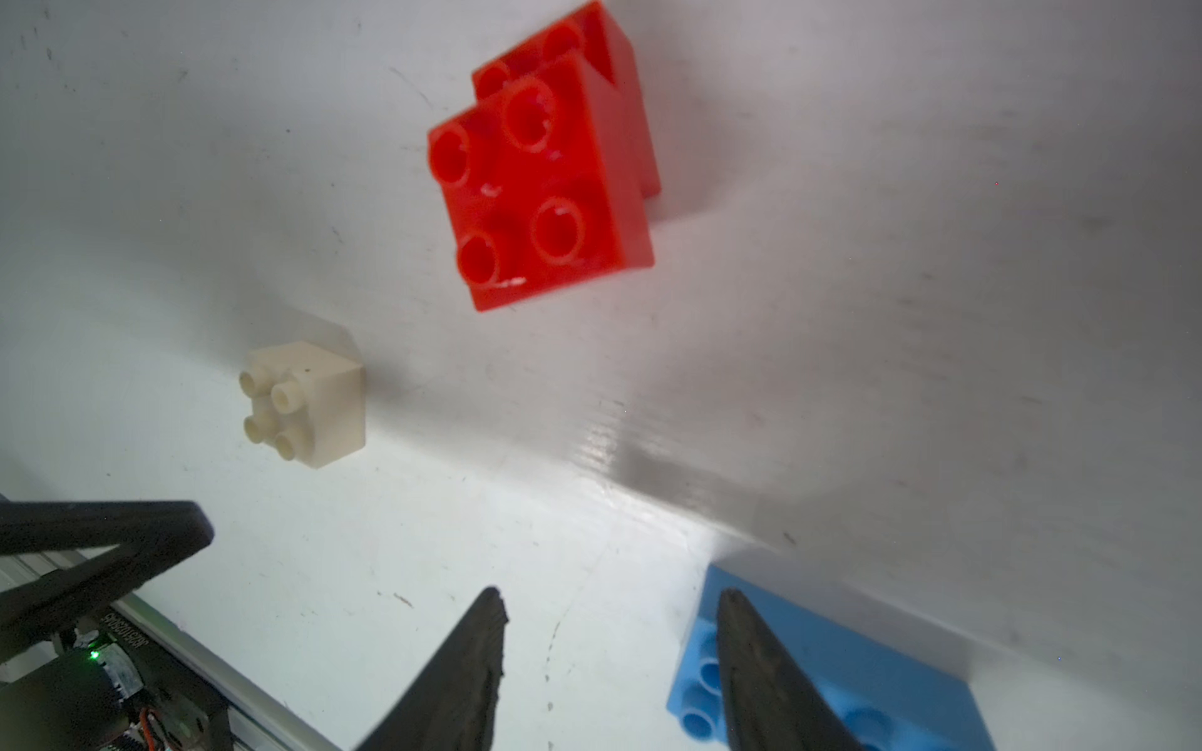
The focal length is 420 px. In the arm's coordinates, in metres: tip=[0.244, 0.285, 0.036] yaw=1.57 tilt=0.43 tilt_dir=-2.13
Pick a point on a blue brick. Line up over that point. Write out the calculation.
Blue brick: pixel (903, 705)
Where the gripper would land: (642, 532)
Gap right in the image: about 0.063 m
Gap up in the image: about -0.015 m
Image right, in the arm's axes = (cos(yaw), sin(yaw)) = (cos(1.57), sin(1.57)) = (0.001, 1.000)
Image up, in the arm's axes = (-sin(yaw), cos(yaw)) = (-1.000, 0.001)
Move = gap right * image right + gap up * image up = 0.063 * (0.001, 1.000) + (-0.015) * (-1.000, 0.001) = (0.015, 0.063) m
Goal = tip + move = (0.244, 0.285) + (0.015, 0.063) = (0.259, 0.348) m
Length of the move = sqrt(0.015^2 + 0.063^2) = 0.065 m
Lined up already (within 0.02 m)? 0.065 >= 0.02, so no
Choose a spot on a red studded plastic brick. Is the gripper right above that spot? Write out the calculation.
Red studded plastic brick: pixel (532, 165)
Where the gripper would land: (642, 532)
Gap right in the image: about -0.011 m
Gap up in the image: about 0.087 m
Image right, in the arm's axes = (cos(yaw), sin(yaw)) = (cos(1.57), sin(1.57)) = (0.001, 1.000)
Image up, in the arm's axes = (-sin(yaw), cos(yaw)) = (-1.000, 0.001)
Move = gap right * image right + gap up * image up = -0.011 * (0.001, 1.000) + 0.087 * (-1.000, 0.001) = (-0.087, -0.011) m
Goal = tip + move = (0.244, 0.285) + (-0.087, -0.011) = (0.157, 0.274) m
Length of the move = sqrt((-0.087)^2 + (-0.011)^2) = 0.088 m
Lined up (within 0.02 m)? 0.088 >= 0.02, so no
